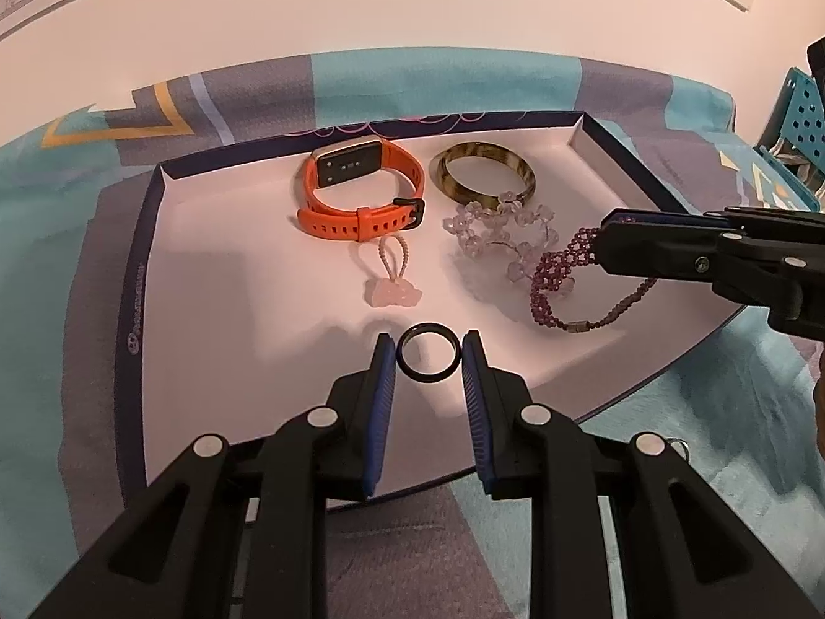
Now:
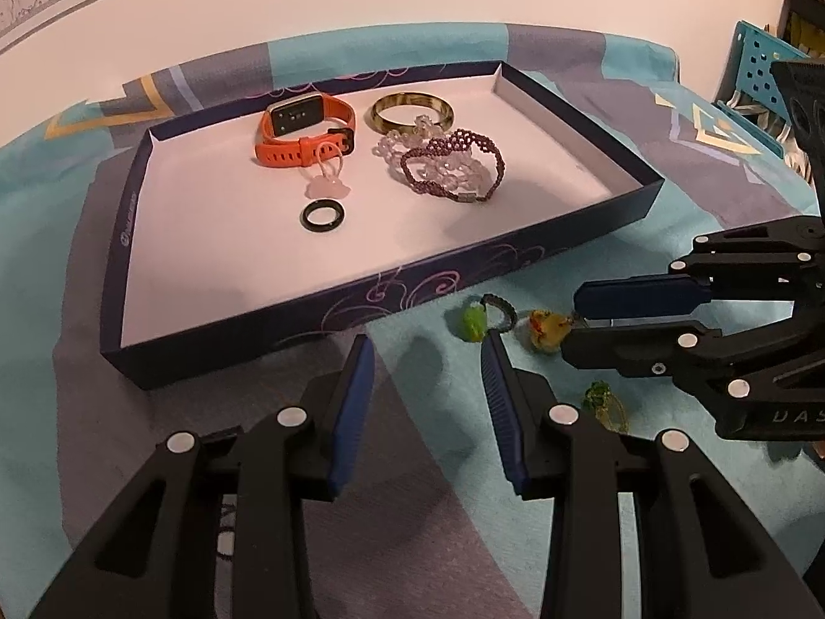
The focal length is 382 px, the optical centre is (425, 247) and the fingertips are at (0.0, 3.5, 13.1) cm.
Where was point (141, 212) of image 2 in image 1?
[149, 295]
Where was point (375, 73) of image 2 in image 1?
[447, 116]
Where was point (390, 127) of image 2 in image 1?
[465, 195]
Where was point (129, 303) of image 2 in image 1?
[147, 425]
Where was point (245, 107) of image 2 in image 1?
[285, 146]
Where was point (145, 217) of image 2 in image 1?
[156, 293]
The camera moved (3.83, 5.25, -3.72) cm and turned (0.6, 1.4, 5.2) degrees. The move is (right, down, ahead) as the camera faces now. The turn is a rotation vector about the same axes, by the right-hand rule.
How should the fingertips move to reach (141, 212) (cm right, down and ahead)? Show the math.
Match in image 1: (149, 295)
Lens distortion: too large to triangulate
Depth ~ 17.7 cm
Right of the camera ~ -16.6 cm
Down from the camera ~ -2.1 cm
From the fingertips = (right, down, depth) - fingertips = (-16.6, -2.1, 17.7) - (0.0, 3.5, 13.1) = (-16.6, -5.6, 4.6) cm
Between the fingers? no
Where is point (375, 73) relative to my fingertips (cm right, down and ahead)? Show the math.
Match in image 1: (447, 116)
Lens distortion: too large to triangulate
Depth ~ 26.8 cm
Right of the camera ~ -3.8 cm
Down from the camera ~ -13.3 cm
From the fingertips = (right, down, depth) - fingertips = (-3.8, -13.3, 26.8) - (0.0, 3.5, 13.1) = (-3.8, -16.8, 13.7) cm
Between the fingers? no
